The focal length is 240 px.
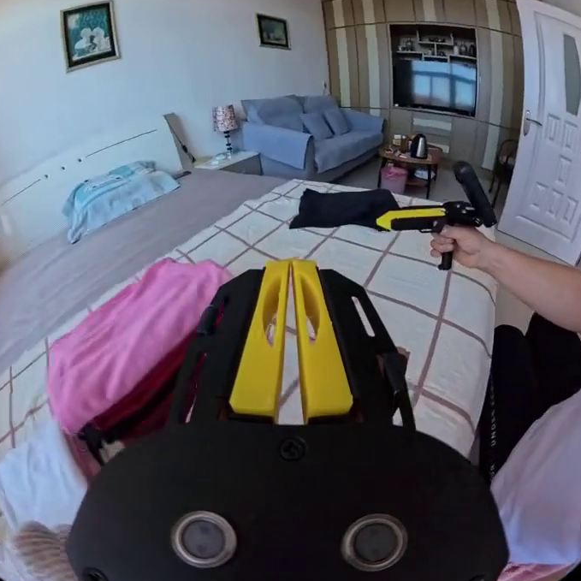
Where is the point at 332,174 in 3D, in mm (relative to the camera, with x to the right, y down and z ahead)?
(386, -1036, 1971)

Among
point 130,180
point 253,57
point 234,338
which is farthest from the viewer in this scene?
point 253,57

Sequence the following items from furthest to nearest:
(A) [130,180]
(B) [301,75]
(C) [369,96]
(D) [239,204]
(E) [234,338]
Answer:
(C) [369,96] > (B) [301,75] > (A) [130,180] > (D) [239,204] > (E) [234,338]

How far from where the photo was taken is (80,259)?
0.729m

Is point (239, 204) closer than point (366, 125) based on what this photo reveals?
Yes

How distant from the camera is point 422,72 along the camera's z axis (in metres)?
1.975

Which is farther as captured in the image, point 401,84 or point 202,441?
point 401,84

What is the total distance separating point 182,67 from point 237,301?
2.122 meters

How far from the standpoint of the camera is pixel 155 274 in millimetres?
382

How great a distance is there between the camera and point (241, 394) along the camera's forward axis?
2.65 inches

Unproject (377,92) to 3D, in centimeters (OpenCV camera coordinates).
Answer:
(124.0, -264.9, 243.7)

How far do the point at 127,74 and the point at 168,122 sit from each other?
491 millimetres

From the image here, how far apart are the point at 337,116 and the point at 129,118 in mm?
2348

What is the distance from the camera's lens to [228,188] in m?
1.064

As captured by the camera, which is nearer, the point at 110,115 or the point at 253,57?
the point at 110,115

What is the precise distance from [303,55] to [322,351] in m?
3.383

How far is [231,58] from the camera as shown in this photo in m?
1.413

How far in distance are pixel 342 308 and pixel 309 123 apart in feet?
8.884

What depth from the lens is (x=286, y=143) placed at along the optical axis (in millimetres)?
1601

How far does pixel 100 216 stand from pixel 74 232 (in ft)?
0.538

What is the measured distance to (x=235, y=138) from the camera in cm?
178.6

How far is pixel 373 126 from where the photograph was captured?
2517 mm

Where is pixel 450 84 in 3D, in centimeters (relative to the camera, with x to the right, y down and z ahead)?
(209.3, -251.8, 188.8)
